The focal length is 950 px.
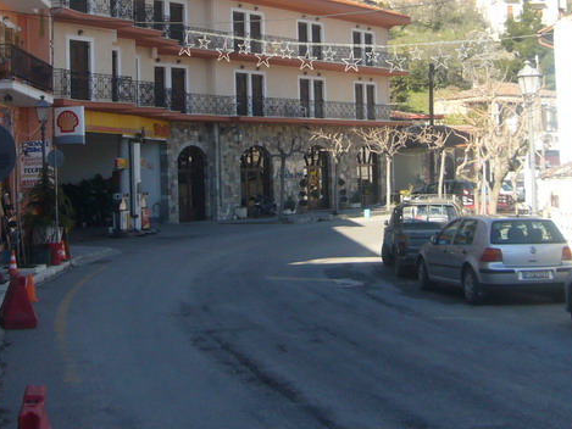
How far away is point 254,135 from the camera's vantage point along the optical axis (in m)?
46.8

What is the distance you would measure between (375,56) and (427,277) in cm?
3680

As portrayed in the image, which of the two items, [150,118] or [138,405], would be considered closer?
[138,405]

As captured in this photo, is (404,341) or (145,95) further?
(145,95)

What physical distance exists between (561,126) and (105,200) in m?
17.7

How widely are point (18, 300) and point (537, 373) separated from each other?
298 inches

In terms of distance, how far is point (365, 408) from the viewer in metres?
8.59

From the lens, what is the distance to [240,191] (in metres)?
46.8

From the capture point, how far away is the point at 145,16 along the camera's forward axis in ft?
129

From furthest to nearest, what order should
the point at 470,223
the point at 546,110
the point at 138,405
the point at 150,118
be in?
the point at 546,110, the point at 150,118, the point at 470,223, the point at 138,405

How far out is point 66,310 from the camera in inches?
619

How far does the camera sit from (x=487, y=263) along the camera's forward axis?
607 inches

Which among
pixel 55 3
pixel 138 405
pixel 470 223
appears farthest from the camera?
pixel 55 3

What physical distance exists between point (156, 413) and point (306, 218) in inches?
1457

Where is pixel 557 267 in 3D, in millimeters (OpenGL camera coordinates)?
(4389, -839, -15558)

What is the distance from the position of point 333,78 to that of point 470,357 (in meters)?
41.4

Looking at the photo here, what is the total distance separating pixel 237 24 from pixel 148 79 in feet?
21.6

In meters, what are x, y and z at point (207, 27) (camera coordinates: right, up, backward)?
(-3.68, 8.81, -44.11)

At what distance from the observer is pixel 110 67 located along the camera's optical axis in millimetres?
37105

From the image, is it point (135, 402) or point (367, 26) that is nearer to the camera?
point (135, 402)

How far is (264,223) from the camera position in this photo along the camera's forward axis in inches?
1665

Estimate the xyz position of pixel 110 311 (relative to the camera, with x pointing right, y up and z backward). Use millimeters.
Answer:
(-2810, -1531, -15411)

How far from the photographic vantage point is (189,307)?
15.6 metres
